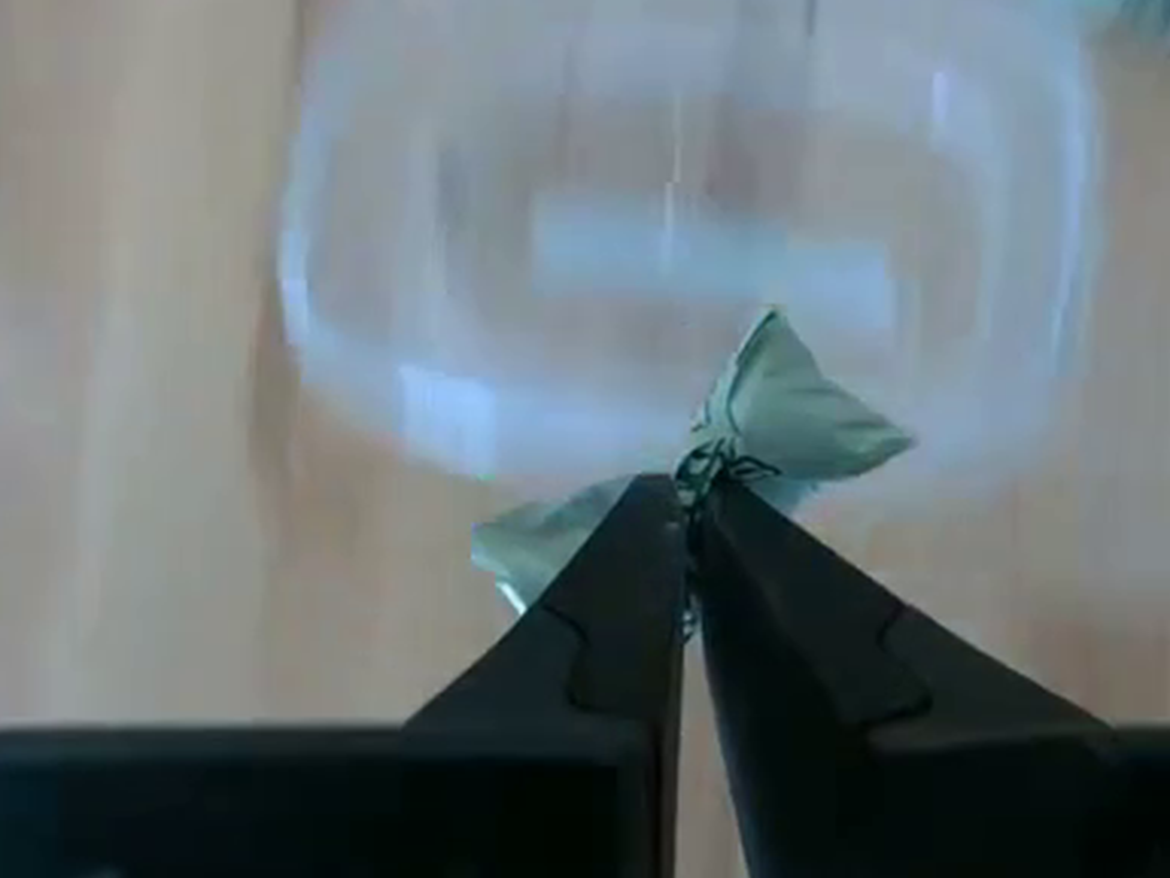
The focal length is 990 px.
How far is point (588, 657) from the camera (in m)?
0.066
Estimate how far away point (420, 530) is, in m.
0.224
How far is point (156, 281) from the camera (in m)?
0.249
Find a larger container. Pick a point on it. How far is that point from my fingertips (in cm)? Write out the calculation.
Where the fingertips would meet: at (692, 521), depth ~ 11.0 cm
Larger container: at (685, 110), depth ~ 22.3 cm
Forward = object depth - fingertip depth = 22.3 - 11.0 = 11.3 cm
Right of the fingertips ~ 0.9 cm
Down from the fingertips ~ -7.3 cm
Straight-line distance = sqrt(forward**2 + right**2 + down**2) = sqrt(11.3**2 + 0.9**2 + (-7.3)**2) = 13.5 cm
